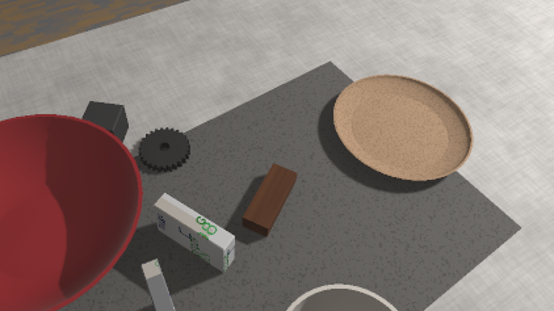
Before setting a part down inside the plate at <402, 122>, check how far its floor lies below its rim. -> 1.0 cm
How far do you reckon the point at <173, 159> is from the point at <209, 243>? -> 10.8 cm
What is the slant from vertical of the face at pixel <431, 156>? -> 89 deg
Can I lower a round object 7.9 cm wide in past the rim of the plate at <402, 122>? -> yes
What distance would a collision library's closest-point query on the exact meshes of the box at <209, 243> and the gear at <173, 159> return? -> 4.7 cm
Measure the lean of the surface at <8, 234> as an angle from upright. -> 90 deg
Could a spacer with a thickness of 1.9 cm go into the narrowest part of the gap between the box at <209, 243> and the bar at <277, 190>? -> yes
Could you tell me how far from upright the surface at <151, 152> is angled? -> 89 deg
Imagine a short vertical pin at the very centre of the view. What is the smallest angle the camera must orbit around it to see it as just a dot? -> 37 deg
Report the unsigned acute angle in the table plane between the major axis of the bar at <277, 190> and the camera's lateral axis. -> 66 deg
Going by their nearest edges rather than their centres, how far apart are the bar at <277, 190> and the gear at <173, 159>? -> 7.4 cm
